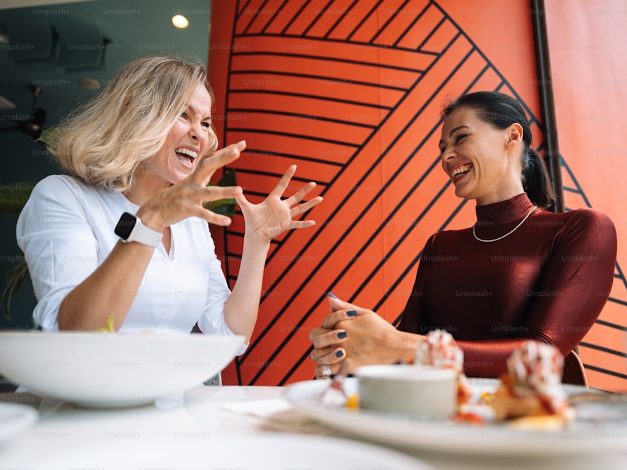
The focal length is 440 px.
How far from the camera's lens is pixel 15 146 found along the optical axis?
503 centimetres

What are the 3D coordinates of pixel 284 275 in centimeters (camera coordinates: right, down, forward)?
(-17, 24, 264)

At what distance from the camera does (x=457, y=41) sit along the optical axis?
2.76 metres

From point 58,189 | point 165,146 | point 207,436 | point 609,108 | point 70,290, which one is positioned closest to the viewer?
point 207,436

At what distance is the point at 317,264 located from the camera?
2.64m

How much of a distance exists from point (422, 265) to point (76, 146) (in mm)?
1386

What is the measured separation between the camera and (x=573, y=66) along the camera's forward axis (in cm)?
269

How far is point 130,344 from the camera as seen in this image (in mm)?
479

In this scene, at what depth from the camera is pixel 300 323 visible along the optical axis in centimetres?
259

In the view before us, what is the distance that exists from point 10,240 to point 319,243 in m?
4.19

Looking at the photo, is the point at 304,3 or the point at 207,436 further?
the point at 304,3

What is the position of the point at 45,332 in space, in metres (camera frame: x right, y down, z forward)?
(-0.31, 0.11, 0.49)

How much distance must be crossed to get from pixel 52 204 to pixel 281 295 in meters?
1.54

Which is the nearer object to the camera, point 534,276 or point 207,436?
point 207,436

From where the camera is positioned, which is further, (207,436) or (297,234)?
(297,234)

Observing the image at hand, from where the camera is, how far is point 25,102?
4901mm

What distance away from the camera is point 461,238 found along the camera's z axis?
1.78m

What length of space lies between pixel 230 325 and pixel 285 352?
1.08 m

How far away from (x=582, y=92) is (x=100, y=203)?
2.71 meters

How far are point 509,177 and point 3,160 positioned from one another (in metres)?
5.55

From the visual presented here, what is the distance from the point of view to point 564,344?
4.11 feet

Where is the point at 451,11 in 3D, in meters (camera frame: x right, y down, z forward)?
(0.86, -1.40, 2.79)

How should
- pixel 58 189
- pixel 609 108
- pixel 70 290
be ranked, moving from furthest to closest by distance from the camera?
pixel 609 108 → pixel 58 189 → pixel 70 290
